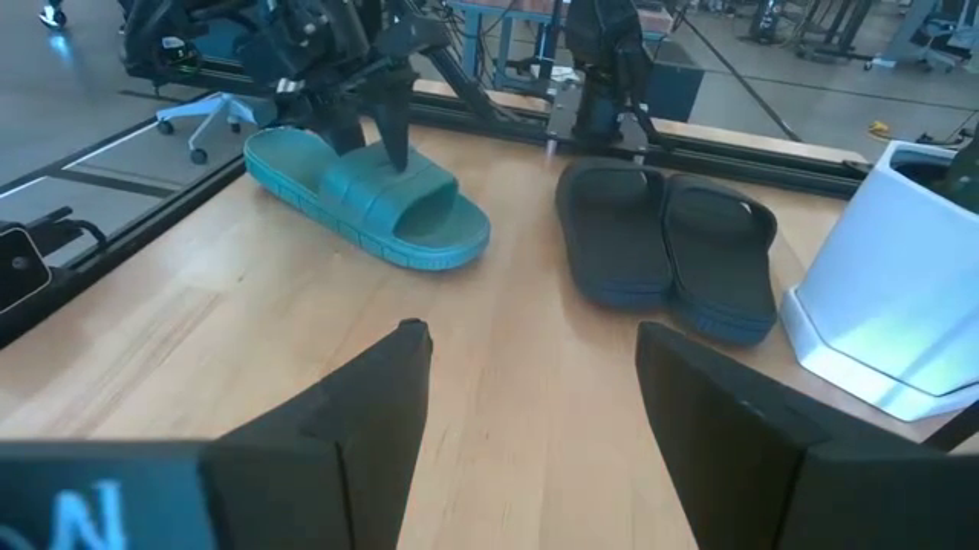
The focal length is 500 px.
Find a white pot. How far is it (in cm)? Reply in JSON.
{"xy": [903, 275], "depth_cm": 28.9}
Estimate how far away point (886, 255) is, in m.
0.295
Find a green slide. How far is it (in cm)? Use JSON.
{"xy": [367, 194], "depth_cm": 38.2}
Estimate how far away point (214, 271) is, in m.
0.373
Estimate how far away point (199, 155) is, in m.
2.224
